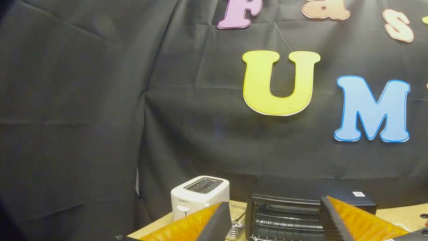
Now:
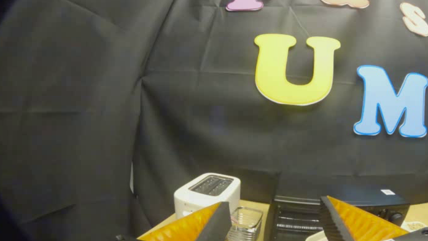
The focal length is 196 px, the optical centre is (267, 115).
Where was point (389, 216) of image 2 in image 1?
hidden
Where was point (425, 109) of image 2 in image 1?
[407, 114]
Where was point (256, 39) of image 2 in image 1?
[244, 56]
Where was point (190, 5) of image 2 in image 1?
[185, 24]
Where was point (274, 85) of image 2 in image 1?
[260, 98]
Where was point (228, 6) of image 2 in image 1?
[219, 24]
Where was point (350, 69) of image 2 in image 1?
[331, 80]
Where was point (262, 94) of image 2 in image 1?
[249, 107]
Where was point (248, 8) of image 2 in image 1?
[237, 25]
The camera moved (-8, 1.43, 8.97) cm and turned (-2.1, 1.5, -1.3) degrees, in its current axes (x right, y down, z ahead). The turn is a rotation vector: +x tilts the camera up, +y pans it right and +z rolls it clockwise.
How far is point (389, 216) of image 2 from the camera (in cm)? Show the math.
Match in image 1: hidden, so can't triangulate
Estimated depth ≈ 34.8 cm
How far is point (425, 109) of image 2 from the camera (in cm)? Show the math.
Match in image 1: (407, 114)
Lens distortion: too large to triangulate
Estimated depth ≈ 67.9 cm
